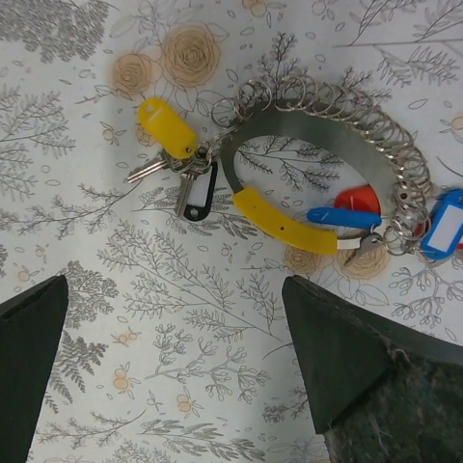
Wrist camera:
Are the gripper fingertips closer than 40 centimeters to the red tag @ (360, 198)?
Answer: Yes
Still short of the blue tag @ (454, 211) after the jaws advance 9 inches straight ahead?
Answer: No
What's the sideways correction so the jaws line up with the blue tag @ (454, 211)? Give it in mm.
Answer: Right: 185 millimeters
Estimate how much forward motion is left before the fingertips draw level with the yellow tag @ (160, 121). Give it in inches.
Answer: Approx. 5.6 inches
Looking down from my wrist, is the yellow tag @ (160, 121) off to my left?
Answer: Yes
